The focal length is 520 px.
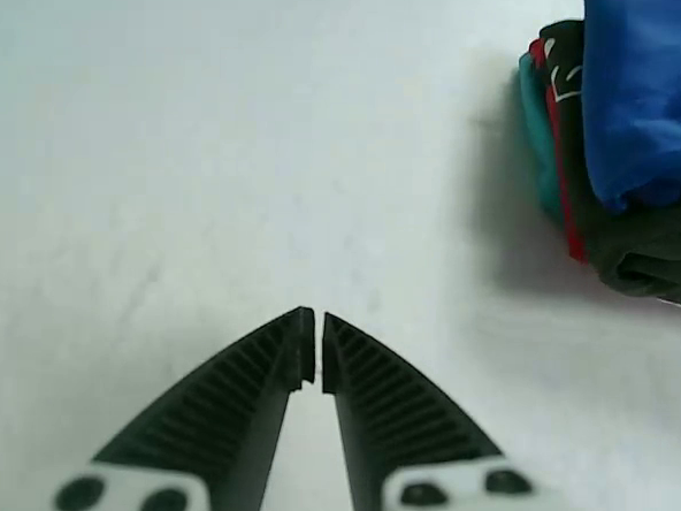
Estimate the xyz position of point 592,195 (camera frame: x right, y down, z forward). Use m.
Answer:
(0.099, -0.024, 0.203)

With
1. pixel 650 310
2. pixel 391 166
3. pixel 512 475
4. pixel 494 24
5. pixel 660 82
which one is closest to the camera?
pixel 512 475

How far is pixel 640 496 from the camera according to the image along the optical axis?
17.6cm

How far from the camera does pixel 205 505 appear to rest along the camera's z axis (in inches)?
2.85

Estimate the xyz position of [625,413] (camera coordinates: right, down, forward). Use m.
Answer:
(0.105, 0.059, 0.193)

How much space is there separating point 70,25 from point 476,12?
0.271 meters

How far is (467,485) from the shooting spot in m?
0.076

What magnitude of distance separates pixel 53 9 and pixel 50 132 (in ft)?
0.422

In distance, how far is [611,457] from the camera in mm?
183

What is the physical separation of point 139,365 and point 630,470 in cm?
18.2

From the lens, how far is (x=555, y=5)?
0.365 m

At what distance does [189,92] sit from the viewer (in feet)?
0.988

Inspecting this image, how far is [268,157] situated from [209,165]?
0.099ft

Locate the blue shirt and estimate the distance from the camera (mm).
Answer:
(645, 76), 189 mm

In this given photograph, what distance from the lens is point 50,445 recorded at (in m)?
0.182

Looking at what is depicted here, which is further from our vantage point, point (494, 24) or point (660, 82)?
point (494, 24)

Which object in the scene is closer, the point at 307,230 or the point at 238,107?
the point at 307,230

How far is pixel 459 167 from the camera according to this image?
0.268 meters
